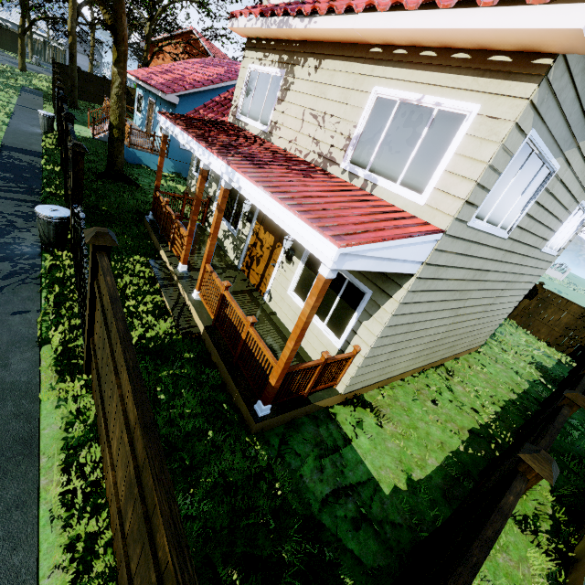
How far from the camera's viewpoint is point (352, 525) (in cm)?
416

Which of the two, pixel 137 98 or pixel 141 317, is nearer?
pixel 141 317

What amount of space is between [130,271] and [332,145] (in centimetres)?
553

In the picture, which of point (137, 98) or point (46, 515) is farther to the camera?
point (137, 98)

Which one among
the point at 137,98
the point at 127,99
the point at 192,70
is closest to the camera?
the point at 192,70

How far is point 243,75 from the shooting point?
8.48m

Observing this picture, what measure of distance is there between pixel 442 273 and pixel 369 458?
351cm

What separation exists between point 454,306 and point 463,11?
16.3ft

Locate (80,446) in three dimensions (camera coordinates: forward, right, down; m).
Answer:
(3.74, -2.71, 1.97)

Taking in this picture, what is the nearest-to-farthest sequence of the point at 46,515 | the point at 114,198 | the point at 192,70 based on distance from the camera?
the point at 46,515
the point at 114,198
the point at 192,70

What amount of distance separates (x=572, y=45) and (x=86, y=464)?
7.34m

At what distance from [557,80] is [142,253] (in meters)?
8.84

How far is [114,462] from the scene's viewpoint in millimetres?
2977

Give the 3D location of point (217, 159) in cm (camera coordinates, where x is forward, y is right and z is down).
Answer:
(536, -138, -244)

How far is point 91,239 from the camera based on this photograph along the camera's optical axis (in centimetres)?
347

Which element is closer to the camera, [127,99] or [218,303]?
[218,303]

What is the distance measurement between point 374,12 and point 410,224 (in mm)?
3800

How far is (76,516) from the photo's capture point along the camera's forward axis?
3.20 meters

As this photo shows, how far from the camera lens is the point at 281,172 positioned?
17.1ft

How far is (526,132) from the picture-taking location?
12.6 ft

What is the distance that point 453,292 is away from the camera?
5957 millimetres

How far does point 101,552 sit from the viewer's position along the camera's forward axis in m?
3.01

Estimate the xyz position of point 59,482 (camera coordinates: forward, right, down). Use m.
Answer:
(3.47, -2.76, 2.25)
